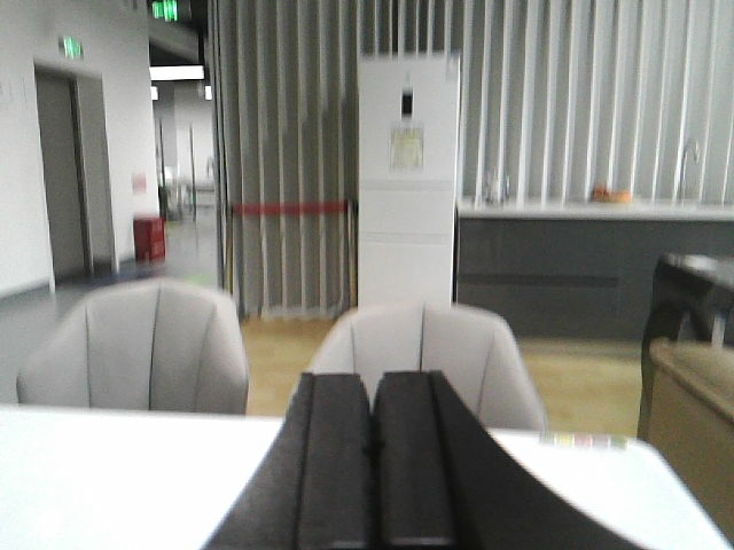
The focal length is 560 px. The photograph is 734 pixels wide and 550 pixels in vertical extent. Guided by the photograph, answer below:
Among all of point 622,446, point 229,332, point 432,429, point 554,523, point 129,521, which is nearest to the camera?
point 554,523

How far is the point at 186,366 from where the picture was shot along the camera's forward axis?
4.131ft

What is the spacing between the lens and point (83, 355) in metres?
1.248

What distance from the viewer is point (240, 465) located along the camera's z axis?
85.3 centimetres

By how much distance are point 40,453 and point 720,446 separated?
138.4 centimetres

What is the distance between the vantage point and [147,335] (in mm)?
1298

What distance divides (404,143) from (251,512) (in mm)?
3103

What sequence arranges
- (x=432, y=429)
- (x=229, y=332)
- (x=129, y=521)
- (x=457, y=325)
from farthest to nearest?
(x=229, y=332) → (x=457, y=325) → (x=129, y=521) → (x=432, y=429)

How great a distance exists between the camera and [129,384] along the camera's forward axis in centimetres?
127.6

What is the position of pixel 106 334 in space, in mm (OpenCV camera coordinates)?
(-575, 162, 1271)

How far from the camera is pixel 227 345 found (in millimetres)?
1217

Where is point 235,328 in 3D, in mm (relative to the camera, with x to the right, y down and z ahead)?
(-283, 148, 1256)

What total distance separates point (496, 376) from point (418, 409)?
100.3 cm

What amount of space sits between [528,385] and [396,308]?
29.8 centimetres

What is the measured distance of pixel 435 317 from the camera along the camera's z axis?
1.144 metres

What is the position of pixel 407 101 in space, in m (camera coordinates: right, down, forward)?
(0.239, -0.862, 3.040)

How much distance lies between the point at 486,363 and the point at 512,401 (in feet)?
0.296

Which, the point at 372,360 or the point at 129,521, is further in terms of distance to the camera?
the point at 372,360

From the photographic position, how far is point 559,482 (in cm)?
81.1

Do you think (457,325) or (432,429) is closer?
(432,429)

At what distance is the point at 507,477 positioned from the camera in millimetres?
79

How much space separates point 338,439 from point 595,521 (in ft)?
0.127

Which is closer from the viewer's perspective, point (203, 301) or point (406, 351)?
point (406, 351)
